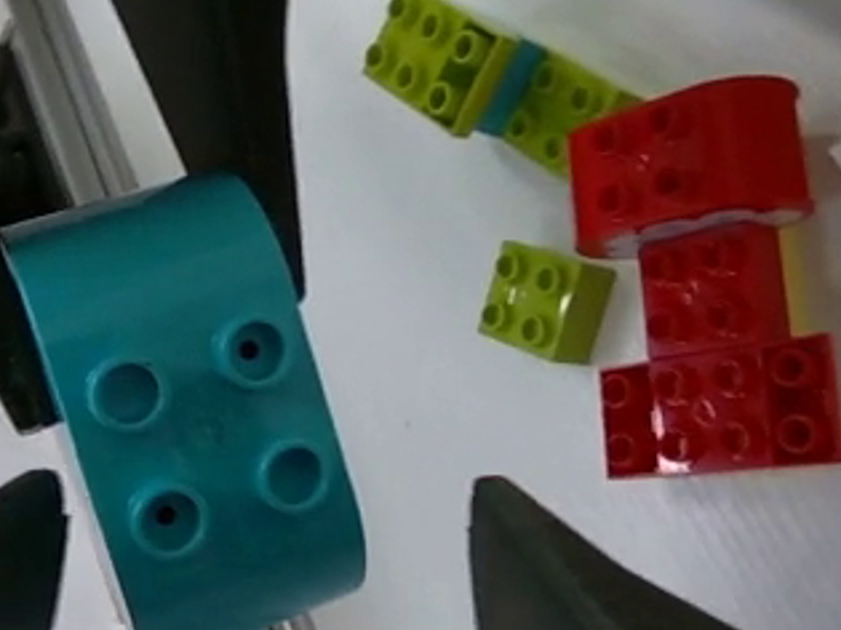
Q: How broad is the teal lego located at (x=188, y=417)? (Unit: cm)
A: 3.1 centimeters.
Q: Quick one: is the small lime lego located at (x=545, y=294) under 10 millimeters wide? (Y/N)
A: N.
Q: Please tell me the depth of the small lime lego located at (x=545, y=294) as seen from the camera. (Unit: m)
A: 0.318 meters.
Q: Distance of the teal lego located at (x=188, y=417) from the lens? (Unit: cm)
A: 12.6 centimeters.
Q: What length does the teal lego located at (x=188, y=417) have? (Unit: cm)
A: 5.9 centimeters.
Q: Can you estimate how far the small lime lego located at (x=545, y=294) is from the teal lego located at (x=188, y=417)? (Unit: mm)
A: 212 millimeters.
